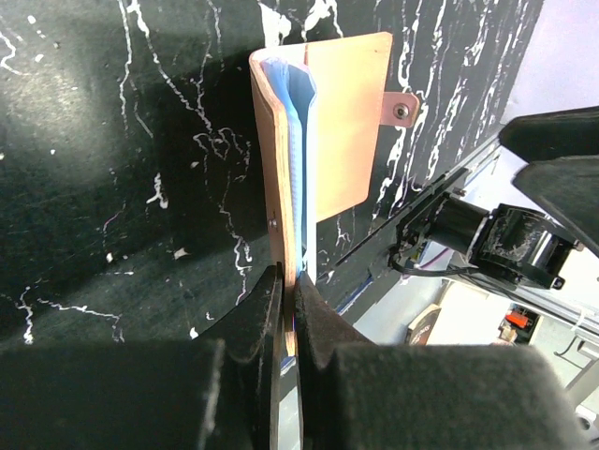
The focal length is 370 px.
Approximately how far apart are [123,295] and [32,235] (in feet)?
0.16

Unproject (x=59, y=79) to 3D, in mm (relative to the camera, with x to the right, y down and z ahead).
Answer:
(-68, -43, 105)

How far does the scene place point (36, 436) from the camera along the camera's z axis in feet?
0.10

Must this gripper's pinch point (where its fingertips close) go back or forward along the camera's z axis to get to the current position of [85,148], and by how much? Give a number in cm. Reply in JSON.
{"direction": "back", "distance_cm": 3.0}

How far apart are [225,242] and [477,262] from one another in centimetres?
34.3

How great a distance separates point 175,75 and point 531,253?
0.41 m

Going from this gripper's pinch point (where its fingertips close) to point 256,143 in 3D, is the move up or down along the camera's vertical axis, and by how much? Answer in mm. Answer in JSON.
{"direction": "up", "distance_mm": 60}

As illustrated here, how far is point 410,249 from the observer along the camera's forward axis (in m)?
0.43

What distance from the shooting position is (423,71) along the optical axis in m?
0.29

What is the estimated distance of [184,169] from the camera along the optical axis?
0.503ft

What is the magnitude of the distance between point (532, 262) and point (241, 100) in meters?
0.38

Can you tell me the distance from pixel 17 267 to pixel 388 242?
0.35 metres

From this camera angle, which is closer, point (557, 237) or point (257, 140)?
point (257, 140)

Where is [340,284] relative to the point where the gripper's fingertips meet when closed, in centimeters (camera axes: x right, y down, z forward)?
(4.6, 3.4, 19.6)

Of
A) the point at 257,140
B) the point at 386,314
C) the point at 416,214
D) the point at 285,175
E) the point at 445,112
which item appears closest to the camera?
the point at 285,175

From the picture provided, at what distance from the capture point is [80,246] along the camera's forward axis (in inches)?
5.19

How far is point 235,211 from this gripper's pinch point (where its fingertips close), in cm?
5.5

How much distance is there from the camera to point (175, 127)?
141mm

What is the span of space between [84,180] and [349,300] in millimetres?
303

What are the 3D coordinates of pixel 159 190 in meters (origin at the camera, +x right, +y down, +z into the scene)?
(-0.054, -0.015, 0.148)

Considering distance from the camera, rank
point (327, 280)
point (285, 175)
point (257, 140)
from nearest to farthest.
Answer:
point (285, 175), point (257, 140), point (327, 280)

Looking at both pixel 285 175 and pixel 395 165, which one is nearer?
pixel 285 175

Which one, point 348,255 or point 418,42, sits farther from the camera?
point 348,255

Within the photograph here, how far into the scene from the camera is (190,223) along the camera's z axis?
0.17 m

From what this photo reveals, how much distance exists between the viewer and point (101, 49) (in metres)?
0.11

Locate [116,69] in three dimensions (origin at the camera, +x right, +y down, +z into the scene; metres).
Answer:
(-0.056, -0.050, 0.116)

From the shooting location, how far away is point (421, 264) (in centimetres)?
52.3
